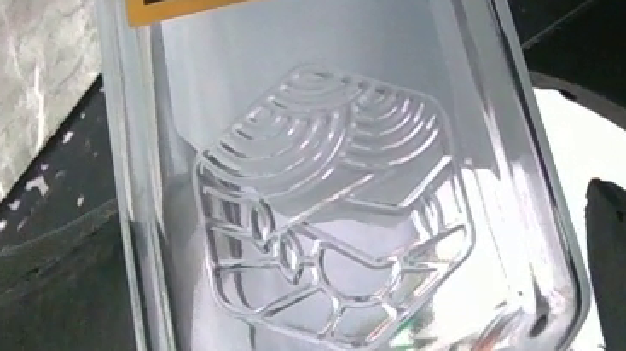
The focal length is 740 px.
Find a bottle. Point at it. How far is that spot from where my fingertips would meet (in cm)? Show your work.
Where the fingertips would meet: at (392, 191), depth: about 14.9 cm
Bottle: at (357, 275), depth: about 10.4 cm
Forward = object depth - fingertip depth = 10.4 - 14.9 = -4.5 cm
Right of the fingertips: about -0.3 cm
Down from the fingertips: about 0.7 cm
Straight-line distance = sqrt(forward^2 + right^2 + down^2) = sqrt((-4.5)^2 + (-0.3)^2 + 0.7^2) = 4.6 cm
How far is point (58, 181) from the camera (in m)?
0.282
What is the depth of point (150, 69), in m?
0.109
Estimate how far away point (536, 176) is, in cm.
11.3
